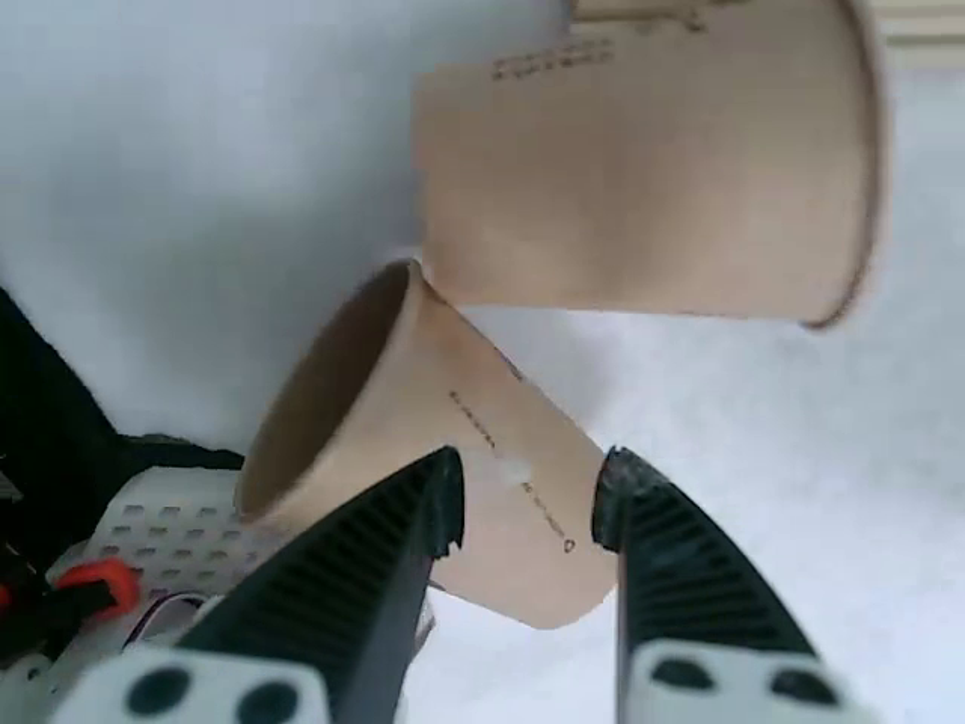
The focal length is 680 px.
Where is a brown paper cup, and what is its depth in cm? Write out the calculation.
Location: (674, 162)
Edges: (416, 161), (884, 161)
Apparent size = 884 - 416 = 468 px
Physical size ≈ 8.3 cm
Distance = focal length × physical size / apparent size = 680 × 8.3 / 468 = 12.1 cm
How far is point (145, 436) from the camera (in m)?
0.215
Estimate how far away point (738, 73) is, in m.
0.119
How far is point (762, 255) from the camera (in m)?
0.129
